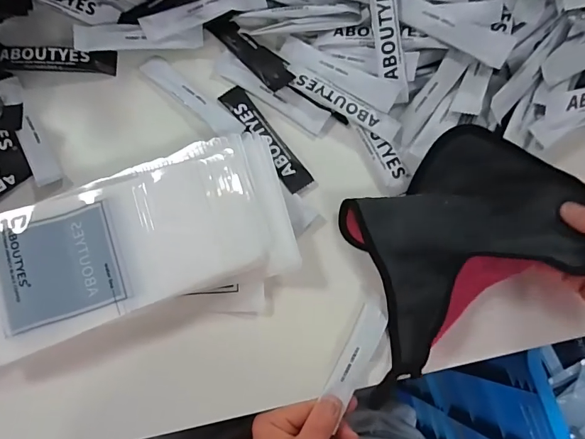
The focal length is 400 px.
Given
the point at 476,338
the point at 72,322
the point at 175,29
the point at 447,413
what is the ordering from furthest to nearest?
the point at 447,413 → the point at 175,29 → the point at 476,338 → the point at 72,322

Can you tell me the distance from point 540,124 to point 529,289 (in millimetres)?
144

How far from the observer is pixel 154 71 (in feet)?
1.274

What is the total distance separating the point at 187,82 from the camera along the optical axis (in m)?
0.386

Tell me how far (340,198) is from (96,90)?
254mm

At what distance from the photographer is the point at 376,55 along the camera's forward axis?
379mm

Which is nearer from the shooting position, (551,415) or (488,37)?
(488,37)

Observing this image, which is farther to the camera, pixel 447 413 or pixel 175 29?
pixel 447 413

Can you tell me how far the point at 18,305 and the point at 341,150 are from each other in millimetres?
308

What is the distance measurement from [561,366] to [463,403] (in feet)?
0.721

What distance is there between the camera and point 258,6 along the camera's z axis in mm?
402

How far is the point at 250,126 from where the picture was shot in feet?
1.225

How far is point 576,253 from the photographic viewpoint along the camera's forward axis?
0.308 m

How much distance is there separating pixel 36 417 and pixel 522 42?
53.9 centimetres

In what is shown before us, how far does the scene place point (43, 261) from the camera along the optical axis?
0.993 feet

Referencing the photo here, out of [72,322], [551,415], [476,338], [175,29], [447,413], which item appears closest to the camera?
[72,322]

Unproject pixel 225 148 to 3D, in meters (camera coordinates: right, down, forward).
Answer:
(-0.060, -0.061, 0.346)

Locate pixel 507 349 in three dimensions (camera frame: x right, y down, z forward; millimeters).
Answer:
(184, 114, 354)

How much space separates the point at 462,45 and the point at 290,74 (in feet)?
0.487

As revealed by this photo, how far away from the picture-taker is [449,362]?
33.6 centimetres

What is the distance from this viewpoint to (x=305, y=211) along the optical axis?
361 mm

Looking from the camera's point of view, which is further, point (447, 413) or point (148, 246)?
point (447, 413)

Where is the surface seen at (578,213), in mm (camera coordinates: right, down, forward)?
(209, -2, 317)
